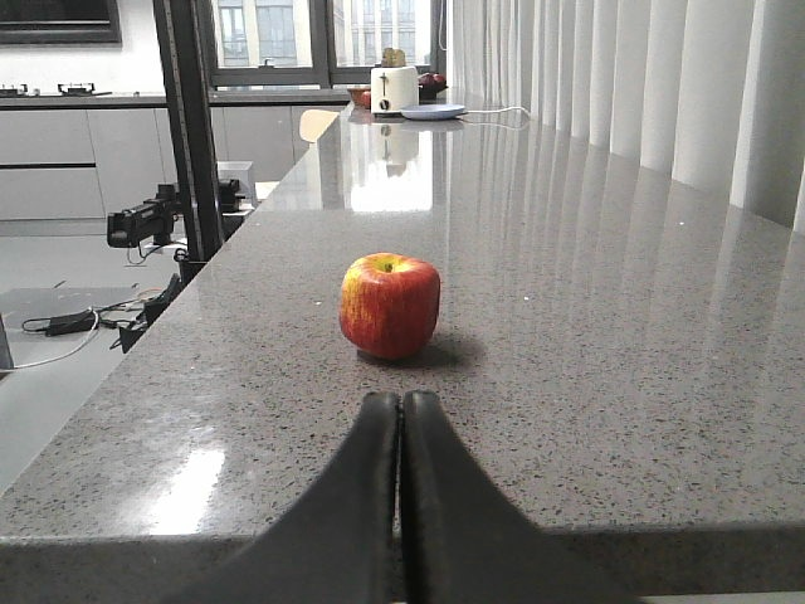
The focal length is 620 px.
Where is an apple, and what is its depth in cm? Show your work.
Pixel: (389, 306)
Endpoints: (383, 359), (395, 254)
Size in the image = √((395 - 383)² + (359 - 254)²) = 106 px
Real size ≈ 7.5 cm
Distance from the camera = focal length · real size / size in the image = 620 · 7.5 / 106 = 43.9 cm
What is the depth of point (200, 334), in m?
0.491
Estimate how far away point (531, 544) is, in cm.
7.0
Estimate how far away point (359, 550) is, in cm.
6.7
